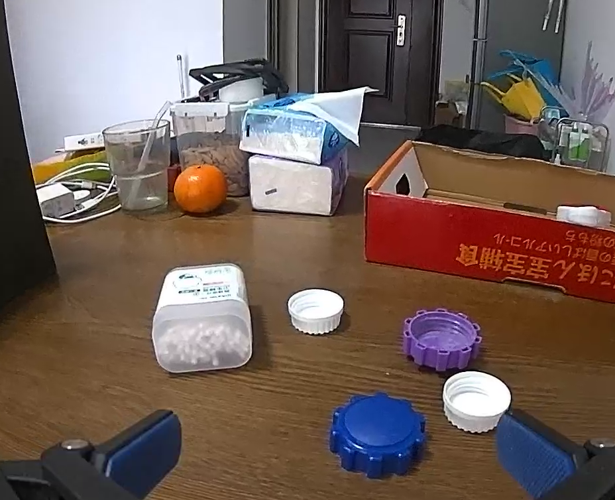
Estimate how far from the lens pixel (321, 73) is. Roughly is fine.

4.7 m

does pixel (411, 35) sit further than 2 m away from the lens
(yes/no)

yes

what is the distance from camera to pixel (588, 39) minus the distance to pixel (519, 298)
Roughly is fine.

1.7 m

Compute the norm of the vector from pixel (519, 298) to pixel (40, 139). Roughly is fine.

3.6 m

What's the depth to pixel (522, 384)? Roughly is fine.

0.3 m

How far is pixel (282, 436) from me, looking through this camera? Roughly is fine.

0.3 m

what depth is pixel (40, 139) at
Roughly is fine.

3.2 m

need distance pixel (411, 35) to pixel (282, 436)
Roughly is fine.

4.8 m

